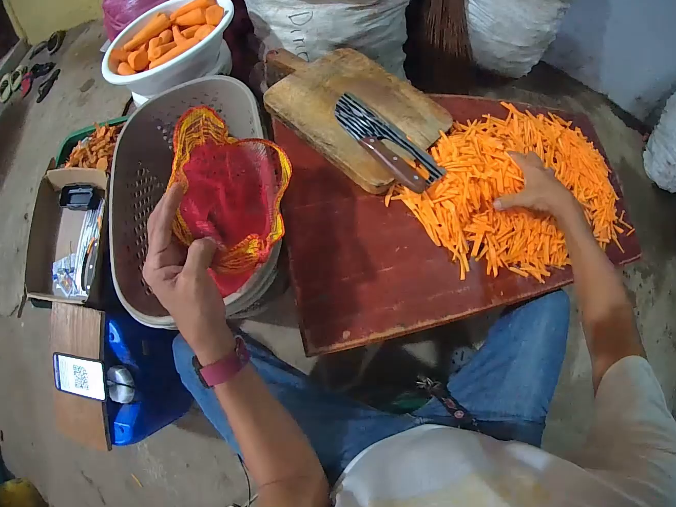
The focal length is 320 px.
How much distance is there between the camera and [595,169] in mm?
522

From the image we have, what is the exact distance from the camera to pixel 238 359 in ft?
1.069

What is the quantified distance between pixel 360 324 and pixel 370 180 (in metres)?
0.216

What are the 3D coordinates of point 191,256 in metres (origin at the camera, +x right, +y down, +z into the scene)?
(-0.140, 0.001, 0.277)

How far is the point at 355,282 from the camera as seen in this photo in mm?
456

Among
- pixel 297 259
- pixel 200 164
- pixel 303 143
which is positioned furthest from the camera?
pixel 303 143

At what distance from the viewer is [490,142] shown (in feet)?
1.709

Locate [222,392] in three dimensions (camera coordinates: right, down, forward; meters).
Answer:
(-0.138, 0.154, 0.319)

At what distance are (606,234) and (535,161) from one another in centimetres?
30.1

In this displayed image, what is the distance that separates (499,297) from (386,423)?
0.279 meters

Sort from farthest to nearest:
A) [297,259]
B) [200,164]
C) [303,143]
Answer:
[303,143], [297,259], [200,164]

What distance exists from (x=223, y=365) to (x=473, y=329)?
0.859 meters

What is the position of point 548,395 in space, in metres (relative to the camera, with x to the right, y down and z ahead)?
(0.360, 0.251, 0.417)

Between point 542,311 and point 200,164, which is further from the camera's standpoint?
point 542,311

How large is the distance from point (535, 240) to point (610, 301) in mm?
219

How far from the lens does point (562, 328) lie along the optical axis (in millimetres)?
472

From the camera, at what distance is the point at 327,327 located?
441 millimetres

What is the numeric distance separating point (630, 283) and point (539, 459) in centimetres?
140.1

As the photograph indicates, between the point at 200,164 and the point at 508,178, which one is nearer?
the point at 200,164

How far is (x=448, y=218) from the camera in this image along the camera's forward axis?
480 mm

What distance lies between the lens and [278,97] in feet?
1.692

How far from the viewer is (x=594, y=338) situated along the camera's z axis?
0.308m
